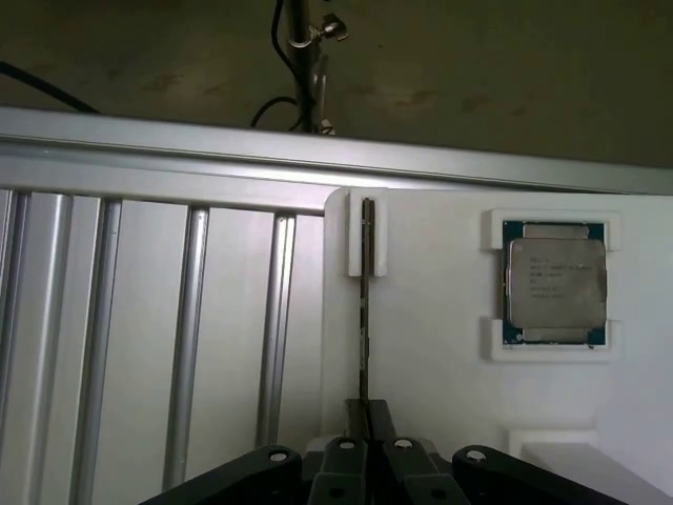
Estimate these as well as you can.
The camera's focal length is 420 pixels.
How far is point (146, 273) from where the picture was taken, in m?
0.190 m
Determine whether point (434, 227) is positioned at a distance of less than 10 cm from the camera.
no
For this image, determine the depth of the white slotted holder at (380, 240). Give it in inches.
6.5 in
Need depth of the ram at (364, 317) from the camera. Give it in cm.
17.5 cm
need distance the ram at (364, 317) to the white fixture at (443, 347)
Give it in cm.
4.0 cm
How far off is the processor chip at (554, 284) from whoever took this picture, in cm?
17.6 cm
